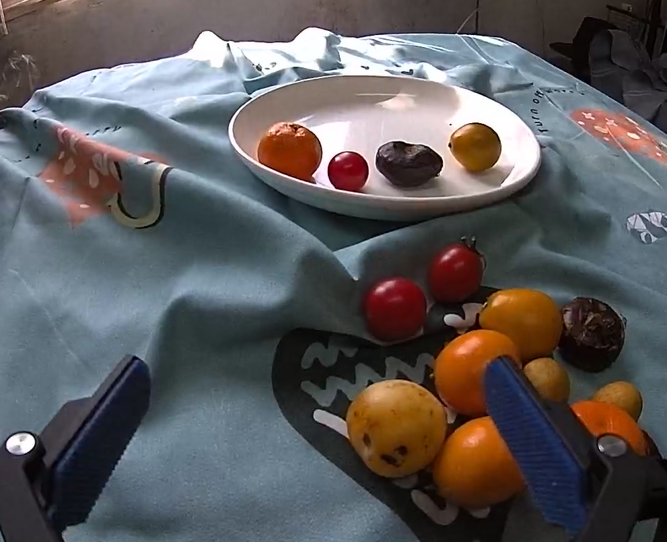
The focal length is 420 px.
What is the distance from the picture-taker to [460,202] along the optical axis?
9.14 inches

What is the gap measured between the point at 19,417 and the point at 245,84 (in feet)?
1.40

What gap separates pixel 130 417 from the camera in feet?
0.31

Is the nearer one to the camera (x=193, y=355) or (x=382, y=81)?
(x=193, y=355)

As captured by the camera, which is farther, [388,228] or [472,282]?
[388,228]

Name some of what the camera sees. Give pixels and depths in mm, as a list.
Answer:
- speckled yellow fruit [398, 427]: 140 mm

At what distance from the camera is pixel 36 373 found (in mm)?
169

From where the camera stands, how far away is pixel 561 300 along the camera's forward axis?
214mm

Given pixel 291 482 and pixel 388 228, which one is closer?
pixel 291 482

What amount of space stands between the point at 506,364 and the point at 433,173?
0.20m

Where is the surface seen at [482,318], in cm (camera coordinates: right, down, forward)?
(7.3, 2.4, 19.2)

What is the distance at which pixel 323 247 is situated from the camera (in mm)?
200

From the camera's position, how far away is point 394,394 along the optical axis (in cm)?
14.9

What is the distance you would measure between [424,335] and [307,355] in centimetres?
5.9

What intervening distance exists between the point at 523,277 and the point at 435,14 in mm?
1129

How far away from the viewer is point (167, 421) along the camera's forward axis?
166 mm

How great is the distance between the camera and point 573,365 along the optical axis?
0.19 metres

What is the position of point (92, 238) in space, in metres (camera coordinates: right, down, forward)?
(-0.158, -0.019, 0.239)
